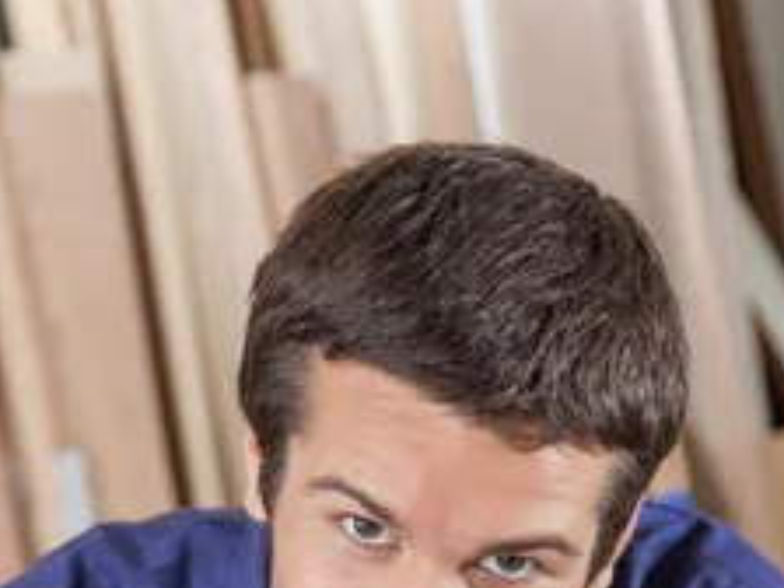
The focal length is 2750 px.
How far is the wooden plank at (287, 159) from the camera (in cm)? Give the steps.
Edge pixels: (247, 73), (281, 228)
True size ~ 20.4 cm
Size in pixels = sqrt((281 - 247)**2 + (228 - 73)**2) = 159 px
Distance = focal length * true size / size in pixels = 2750 * 20.4 / 159 = 352.8 cm
